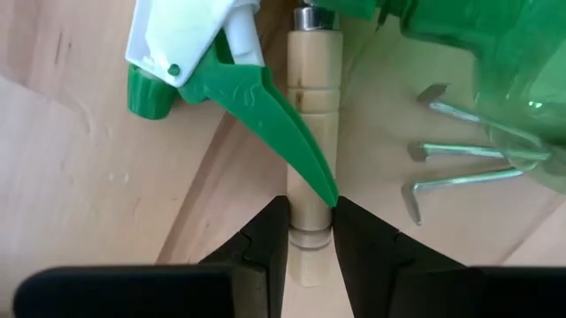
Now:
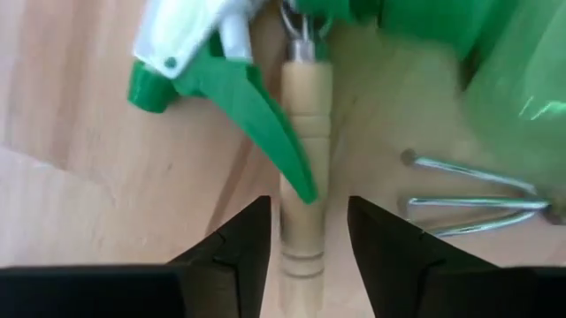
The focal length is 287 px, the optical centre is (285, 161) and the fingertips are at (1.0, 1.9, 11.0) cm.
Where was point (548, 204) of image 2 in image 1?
[551, 156]
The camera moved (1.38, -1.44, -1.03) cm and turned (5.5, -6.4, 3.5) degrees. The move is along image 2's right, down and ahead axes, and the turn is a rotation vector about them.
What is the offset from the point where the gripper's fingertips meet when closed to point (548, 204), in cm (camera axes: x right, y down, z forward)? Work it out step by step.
Same point in image 1: (551, 156)
Lens distortion: small
Corrected for the turn = (551, 156) rotated by (-5.5, 6.4, -3.5) degrees = (618, 165)
Disparity in x = 618 − 548 = 70 px
Pixels from centre = 618 − 285 = 333 px
Depth = (focal length × move right − pixels from centre × move ahead) / disparity = (287 × 1.38 − 333 × (-1.03)) / 70 = (396.06 − (-342.99)) / 70 = 739.05 / 70 = 10.6 cm
Right of the camera ≈ 9.9 cm
Down from the camera ≈ 1.6 cm
Offset = (right, down, depth) − fingertips = (9.9, 1.6, 10.6) − (1.0, 1.9, 11.0) = (8.9, -0.3, -0.4) cm
Is that point where the fingertips would close? no
